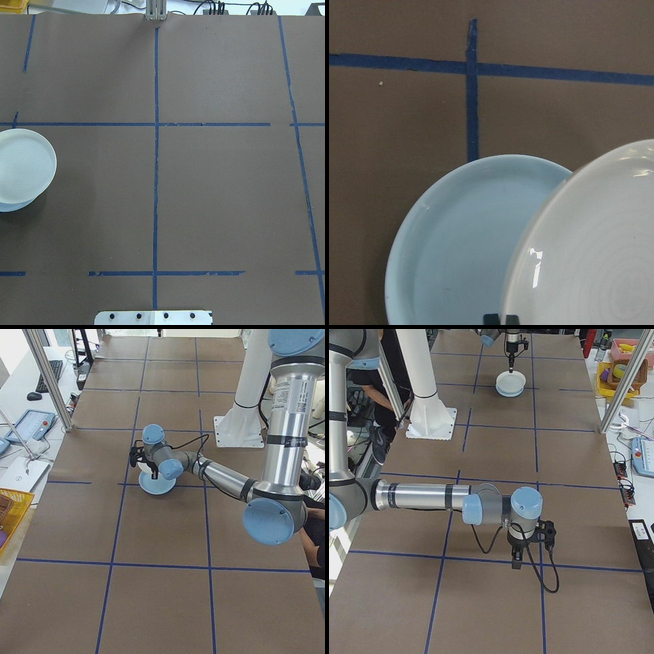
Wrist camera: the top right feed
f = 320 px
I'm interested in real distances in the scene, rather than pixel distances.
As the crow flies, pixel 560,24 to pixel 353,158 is 19.7 cm.
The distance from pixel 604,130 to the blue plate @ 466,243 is 15.0 cm.
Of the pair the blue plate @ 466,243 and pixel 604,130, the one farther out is pixel 604,130.
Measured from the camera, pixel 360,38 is 22.9 cm away.
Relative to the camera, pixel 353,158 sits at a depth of 22.5 cm.
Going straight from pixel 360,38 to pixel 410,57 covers 3.8 cm.
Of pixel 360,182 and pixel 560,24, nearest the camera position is pixel 360,182.
